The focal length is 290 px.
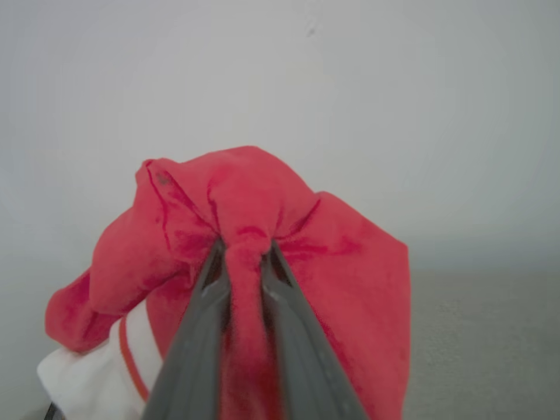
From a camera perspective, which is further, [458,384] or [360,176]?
[360,176]

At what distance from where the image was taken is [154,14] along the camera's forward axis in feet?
1.10

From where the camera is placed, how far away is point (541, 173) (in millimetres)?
472

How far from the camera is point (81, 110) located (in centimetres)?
42.5

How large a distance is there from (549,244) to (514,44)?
413 mm

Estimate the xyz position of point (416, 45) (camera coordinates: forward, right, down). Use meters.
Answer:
(0.358, 0.166, -0.200)

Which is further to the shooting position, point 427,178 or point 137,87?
point 427,178

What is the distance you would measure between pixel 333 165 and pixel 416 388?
32.1 centimetres

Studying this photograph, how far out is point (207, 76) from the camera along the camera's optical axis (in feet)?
1.26

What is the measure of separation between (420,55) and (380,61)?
0.157ft

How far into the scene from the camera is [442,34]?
1.146 feet

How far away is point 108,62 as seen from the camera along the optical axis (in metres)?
0.37

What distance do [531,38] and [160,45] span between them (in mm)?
456

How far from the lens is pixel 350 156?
1.517 ft

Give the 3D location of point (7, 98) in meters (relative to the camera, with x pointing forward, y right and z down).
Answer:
(0.402, -0.441, -0.181)

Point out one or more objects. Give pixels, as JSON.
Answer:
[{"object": "garment", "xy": [249, 199]}]

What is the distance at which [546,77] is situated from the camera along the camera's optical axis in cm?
37.8
